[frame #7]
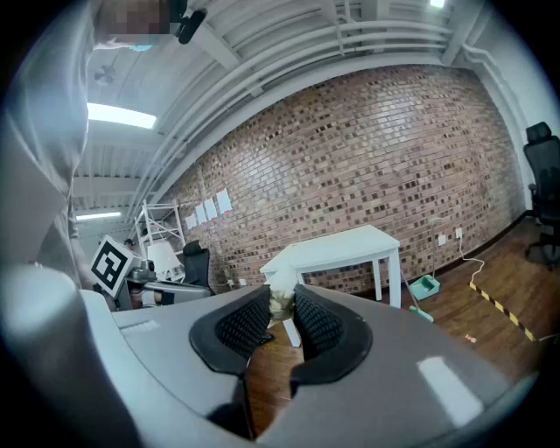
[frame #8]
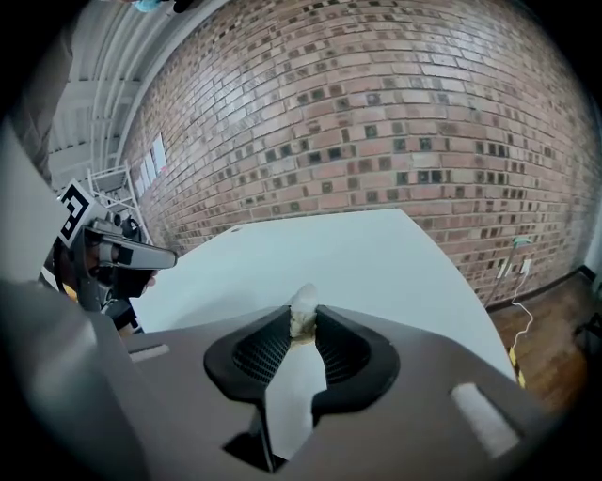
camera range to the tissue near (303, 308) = 0.3 feet
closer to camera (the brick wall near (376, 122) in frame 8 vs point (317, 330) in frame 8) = point (317, 330) in frame 8
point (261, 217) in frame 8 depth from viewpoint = 2.3 feet
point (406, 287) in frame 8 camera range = 0.6 feet
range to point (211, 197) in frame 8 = 2.5 feet
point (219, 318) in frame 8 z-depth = 0.6 feet
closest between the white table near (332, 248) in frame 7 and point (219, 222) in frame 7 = the white table near (332, 248) in frame 7
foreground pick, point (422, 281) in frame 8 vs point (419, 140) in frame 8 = point (422, 281) in frame 8
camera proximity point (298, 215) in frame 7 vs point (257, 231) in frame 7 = point (298, 215) in frame 7
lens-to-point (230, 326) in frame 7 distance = 0.2 feet
